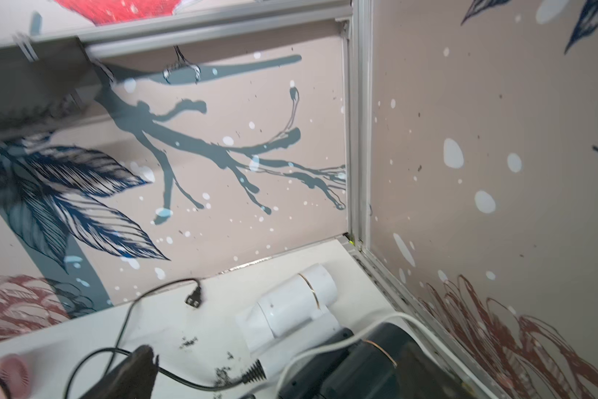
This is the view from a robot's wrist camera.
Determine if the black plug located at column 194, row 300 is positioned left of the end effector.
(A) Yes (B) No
(A) Yes
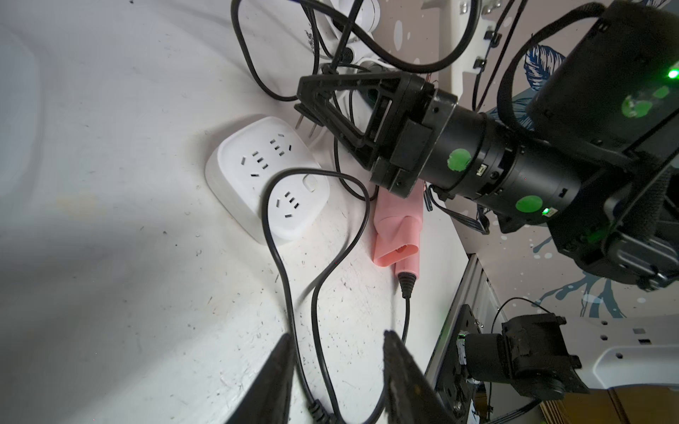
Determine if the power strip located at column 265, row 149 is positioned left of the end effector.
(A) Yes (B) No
(A) Yes
